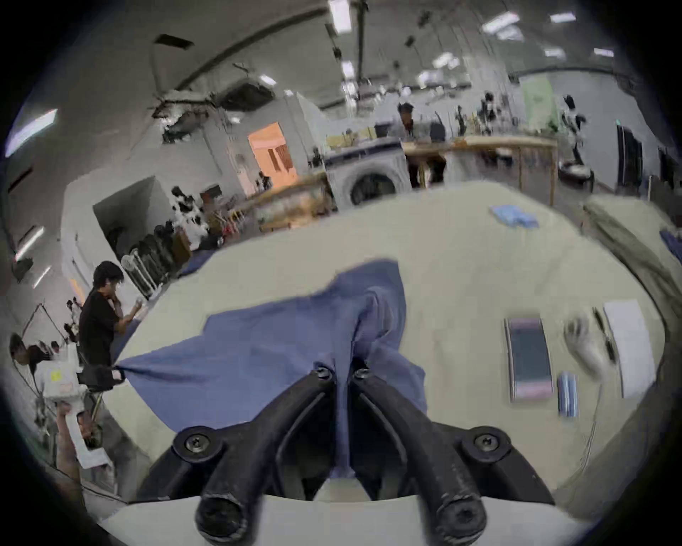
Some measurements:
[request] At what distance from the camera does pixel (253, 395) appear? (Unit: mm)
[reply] 270mm
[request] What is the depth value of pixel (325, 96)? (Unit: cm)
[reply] 580.3cm
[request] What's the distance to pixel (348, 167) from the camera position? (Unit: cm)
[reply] 132.2cm
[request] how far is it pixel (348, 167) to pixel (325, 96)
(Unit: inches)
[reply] 297.2in
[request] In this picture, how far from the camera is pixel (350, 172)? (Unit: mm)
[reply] 1349mm
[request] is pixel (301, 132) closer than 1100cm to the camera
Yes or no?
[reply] Yes
